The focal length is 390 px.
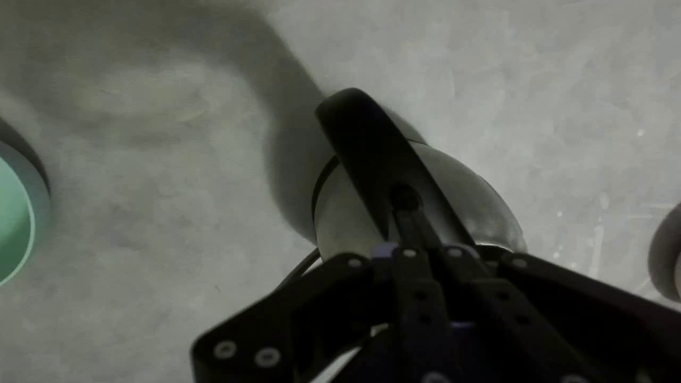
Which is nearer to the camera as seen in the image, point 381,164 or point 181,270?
point 381,164

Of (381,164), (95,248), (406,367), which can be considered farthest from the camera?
(95,248)

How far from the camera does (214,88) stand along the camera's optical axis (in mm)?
382

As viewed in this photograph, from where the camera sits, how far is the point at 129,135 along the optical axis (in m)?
0.384

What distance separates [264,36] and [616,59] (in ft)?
1.233

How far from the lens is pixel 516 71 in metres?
0.414

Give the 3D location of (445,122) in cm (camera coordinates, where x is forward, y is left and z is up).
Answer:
(41.9, -11.0, 7.6)

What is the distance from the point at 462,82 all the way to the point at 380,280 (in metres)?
0.341

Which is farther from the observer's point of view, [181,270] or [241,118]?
[181,270]

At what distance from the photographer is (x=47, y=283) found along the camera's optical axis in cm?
41.0

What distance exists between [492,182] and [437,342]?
0.395 metres

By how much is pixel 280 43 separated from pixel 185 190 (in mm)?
176

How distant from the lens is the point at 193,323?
441 mm

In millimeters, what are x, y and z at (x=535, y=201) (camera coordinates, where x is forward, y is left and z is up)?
(455, -225, -10)

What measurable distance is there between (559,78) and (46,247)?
0.567 m

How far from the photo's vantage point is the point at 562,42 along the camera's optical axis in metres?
0.412

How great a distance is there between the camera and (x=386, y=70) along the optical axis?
398 mm

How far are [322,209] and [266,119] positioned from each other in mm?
120

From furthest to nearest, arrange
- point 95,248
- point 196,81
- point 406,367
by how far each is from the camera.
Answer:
1. point 95,248
2. point 196,81
3. point 406,367

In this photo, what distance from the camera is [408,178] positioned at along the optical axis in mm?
202

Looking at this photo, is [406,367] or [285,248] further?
[285,248]

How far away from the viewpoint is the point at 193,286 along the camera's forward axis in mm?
430

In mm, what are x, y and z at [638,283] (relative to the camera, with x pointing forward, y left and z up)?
(499, -379, -115)
